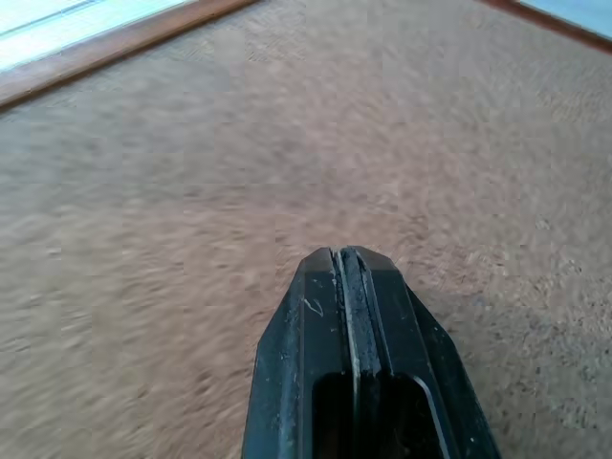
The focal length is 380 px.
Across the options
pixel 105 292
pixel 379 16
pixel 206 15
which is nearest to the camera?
pixel 105 292

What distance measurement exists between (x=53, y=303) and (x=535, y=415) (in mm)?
127

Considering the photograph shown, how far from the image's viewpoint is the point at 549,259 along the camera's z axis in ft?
0.416

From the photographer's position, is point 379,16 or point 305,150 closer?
point 305,150

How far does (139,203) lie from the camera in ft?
0.390

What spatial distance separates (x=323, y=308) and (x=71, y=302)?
70mm

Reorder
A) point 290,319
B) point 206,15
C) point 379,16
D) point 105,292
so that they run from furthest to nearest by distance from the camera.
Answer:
1. point 379,16
2. point 206,15
3. point 105,292
4. point 290,319

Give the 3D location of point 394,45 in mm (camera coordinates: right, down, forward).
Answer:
(48, -102, 202)

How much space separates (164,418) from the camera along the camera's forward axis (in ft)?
0.277

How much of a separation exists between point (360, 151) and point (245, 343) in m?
0.087

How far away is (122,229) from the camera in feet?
0.369

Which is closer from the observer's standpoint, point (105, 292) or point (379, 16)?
point (105, 292)

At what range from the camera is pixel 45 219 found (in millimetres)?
111

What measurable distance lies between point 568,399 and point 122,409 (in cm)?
11.2

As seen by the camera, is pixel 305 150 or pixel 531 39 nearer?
pixel 305 150

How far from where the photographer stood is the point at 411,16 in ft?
0.747

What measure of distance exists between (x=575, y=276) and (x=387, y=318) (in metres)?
0.095

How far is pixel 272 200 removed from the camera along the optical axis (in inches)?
5.00

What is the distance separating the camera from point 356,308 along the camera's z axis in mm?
70

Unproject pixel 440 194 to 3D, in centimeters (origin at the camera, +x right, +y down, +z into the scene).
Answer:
(5.0, -1.4, 13.8)

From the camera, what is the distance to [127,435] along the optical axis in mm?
82

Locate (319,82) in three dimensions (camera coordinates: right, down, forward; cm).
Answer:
(0.7, -6.9, 17.2)
